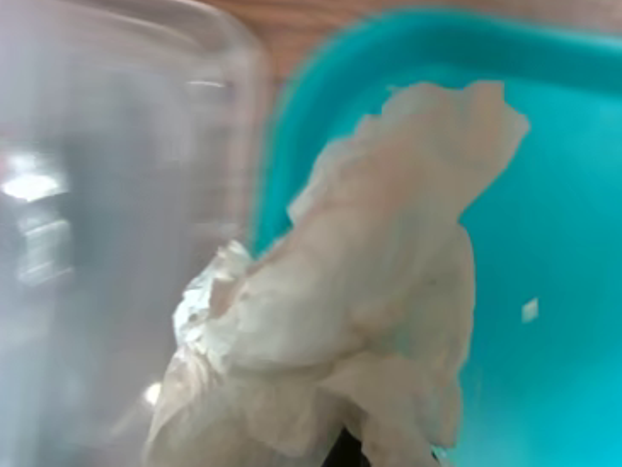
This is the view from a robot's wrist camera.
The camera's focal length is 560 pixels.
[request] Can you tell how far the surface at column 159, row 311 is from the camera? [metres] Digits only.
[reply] 0.216
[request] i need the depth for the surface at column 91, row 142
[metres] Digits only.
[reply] 0.211
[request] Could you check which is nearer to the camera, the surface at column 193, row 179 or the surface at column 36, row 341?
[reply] surface at column 193, row 179
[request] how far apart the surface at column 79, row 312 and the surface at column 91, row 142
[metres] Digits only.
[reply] 0.067
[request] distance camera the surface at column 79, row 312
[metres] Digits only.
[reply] 0.227
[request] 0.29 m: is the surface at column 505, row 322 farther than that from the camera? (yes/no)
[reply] no
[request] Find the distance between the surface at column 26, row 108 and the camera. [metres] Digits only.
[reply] 0.217
